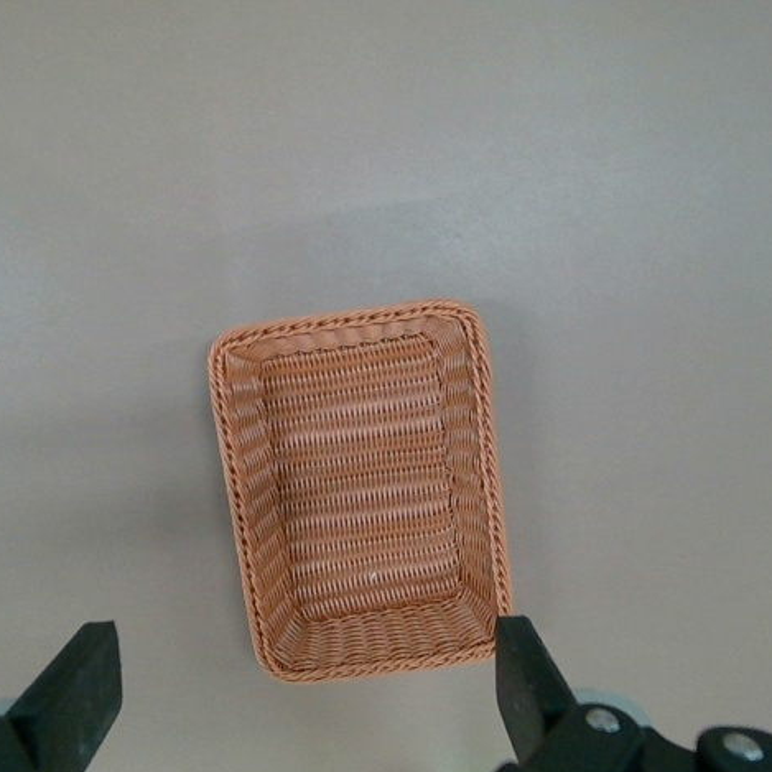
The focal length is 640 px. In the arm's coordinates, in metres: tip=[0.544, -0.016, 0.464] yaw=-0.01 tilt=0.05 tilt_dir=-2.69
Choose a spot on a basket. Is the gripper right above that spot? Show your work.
Basket: pixel (356, 415)
Going straight down, the gripper lands at: (354, 398)
Gap right in the picture ~ 0.002 m
Gap up in the picture ~ -0.015 m
Picture right, in the arm's axes = (cos(yaw), sin(yaw)) = (cos(-0.01), sin(-0.01)) = (1.000, -0.010)
Picture up, in the arm's axes = (-sin(yaw), cos(yaw)) = (0.010, 1.000)
Move = gap right * picture right + gap up * picture up = 0.002 * (1.000, -0.010) + (-0.015) * (0.010, 1.000) = (0.002, -0.015) m
Target = tip + move = (0.544, -0.016) + (0.002, -0.015) = (0.546, -0.031) m
Distance to move = sqrt(0.002**2 + (-0.015)**2) = 0.015 m
Lined up (within 0.02 m)? 0.015 < 0.02, so yes
